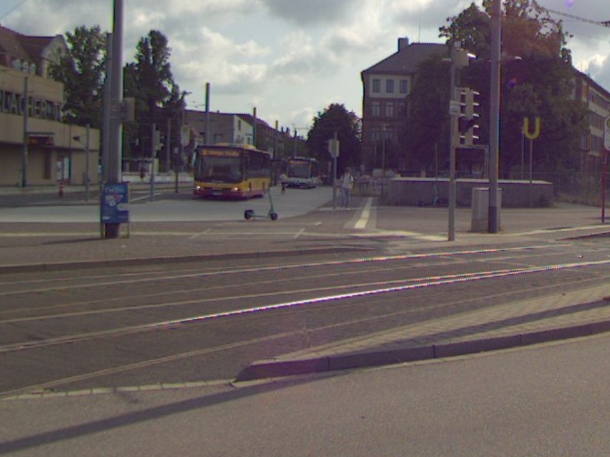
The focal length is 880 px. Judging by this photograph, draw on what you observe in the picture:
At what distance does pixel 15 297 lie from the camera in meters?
10.8

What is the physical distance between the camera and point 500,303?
34.5 feet

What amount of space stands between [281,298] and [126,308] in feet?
6.17

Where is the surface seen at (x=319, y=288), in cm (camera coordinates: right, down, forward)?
(23, 76, 1178)

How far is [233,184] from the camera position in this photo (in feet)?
152

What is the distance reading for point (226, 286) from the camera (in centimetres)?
1177

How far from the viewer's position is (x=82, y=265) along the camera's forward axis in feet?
46.0

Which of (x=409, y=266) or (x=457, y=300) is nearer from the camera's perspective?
(x=457, y=300)

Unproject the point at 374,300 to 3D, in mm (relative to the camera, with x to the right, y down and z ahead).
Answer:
(853, 827, 10627)

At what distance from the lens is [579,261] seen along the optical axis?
15645mm

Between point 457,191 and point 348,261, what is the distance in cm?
2966

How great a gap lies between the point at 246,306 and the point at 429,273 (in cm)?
393

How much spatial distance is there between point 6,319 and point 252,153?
123 ft

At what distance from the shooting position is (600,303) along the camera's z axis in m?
9.37

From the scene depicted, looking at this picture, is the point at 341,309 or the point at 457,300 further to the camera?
the point at 457,300

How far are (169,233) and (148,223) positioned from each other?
2175mm

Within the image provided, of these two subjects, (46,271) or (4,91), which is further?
(4,91)

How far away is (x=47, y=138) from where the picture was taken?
69896mm

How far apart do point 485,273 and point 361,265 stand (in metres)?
2.13

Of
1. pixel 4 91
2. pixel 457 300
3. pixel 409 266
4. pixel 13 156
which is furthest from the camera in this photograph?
pixel 13 156

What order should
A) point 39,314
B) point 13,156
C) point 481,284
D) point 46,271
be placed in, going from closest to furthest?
point 39,314, point 481,284, point 46,271, point 13,156

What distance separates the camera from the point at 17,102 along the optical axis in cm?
6060

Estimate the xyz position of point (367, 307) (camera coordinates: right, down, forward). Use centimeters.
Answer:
(73, 87, 1018)
